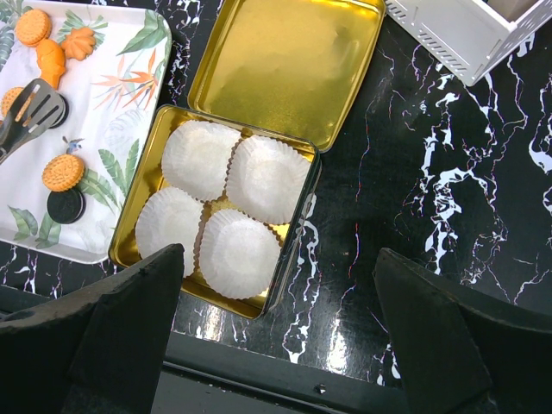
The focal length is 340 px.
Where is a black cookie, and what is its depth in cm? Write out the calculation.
Location: (65, 206)
Edge pixels: (63, 191), (69, 223)
Span in pixels = sqrt((69 - 63)**2 + (223 - 191)**2) = 33 px
Real span ~ 3.8 cm
Distance from the camera = focal length * real span / span in pixels = 340 * 3.8 / 33 = 39.2 cm
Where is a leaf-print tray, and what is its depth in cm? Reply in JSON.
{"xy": [109, 88], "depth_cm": 40.9}
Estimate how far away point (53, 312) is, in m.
0.08
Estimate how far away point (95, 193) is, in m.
0.40
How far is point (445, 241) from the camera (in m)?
0.32
